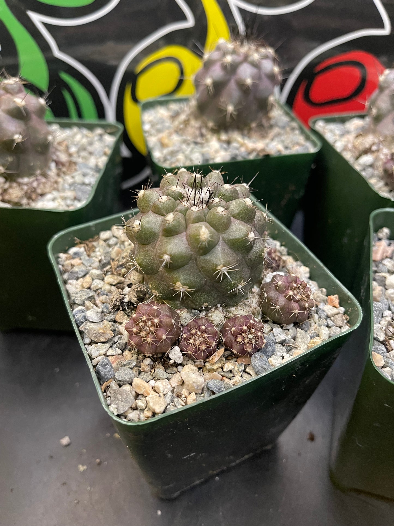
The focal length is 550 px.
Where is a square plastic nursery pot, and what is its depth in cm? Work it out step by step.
Position in the image: (227, 410)
Opposite edges: (130, 448), (357, 303)
Size in pixels = √((357 - 130)² + (448 - 303)²) = 269 px
True size ≈ 9.0 cm
Distance from the camera = focal length · true size / size in pixels = 550 · 9.0 / 269 = 18.4 cm
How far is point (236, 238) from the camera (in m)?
0.17
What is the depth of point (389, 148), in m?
0.24
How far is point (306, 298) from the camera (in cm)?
18.6
